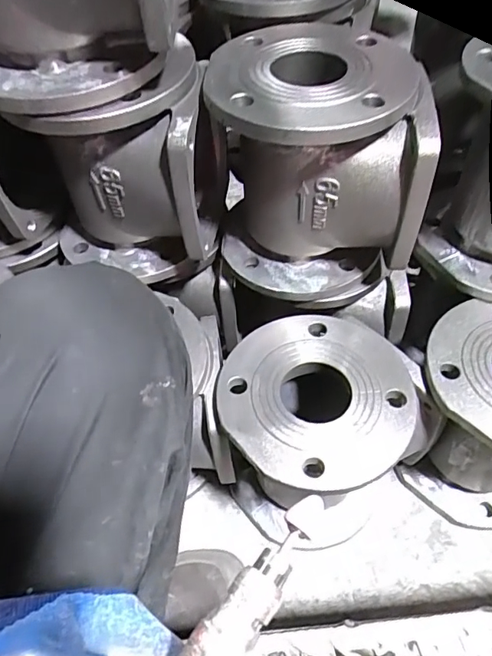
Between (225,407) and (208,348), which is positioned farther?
(208,348)

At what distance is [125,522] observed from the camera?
24.0 cm

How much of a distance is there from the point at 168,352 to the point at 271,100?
23.8 cm

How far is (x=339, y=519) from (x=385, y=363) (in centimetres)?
20.7

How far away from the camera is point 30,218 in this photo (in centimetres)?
54.4

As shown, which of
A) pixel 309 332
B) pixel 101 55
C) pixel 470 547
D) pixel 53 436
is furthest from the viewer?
pixel 470 547

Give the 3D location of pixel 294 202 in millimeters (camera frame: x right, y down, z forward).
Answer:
(44, -114, 461)

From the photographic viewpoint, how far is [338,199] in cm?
44.1

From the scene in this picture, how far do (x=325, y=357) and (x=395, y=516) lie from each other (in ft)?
0.777

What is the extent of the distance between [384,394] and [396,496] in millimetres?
193

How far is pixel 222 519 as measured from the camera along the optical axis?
60.1 cm

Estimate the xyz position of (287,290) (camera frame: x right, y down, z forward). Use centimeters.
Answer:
(4.3, -3.8, 51.7)

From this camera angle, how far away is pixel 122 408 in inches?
8.92

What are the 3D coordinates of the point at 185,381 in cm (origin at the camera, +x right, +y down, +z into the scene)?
(-3.2, 2.8, 26.4)

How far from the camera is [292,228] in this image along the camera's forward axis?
48.7 centimetres

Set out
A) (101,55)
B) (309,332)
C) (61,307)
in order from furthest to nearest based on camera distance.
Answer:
1. (309,332)
2. (101,55)
3. (61,307)

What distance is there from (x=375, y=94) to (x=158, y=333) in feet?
0.887

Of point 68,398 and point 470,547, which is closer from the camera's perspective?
point 68,398

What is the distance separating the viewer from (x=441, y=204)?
1.940 feet

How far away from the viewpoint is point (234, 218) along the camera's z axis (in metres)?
0.592

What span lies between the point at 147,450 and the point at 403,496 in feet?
1.458

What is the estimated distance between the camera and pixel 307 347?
0.495 meters

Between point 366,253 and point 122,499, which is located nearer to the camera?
point 122,499
